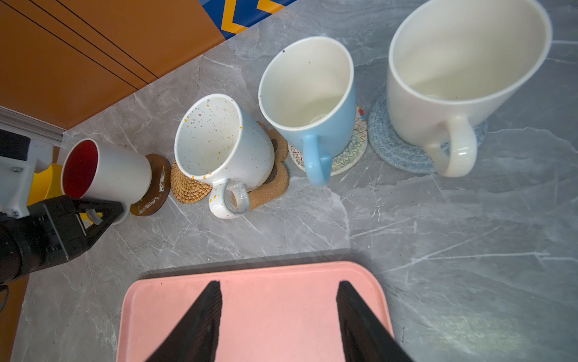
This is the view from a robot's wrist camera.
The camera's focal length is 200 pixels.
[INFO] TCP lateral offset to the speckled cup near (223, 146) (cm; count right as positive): -8.0
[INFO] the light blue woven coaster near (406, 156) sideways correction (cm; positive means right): 13.8
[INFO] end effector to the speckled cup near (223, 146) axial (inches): 8.5
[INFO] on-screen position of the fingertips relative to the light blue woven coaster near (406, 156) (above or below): below
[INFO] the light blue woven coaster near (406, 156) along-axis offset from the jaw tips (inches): 5.6
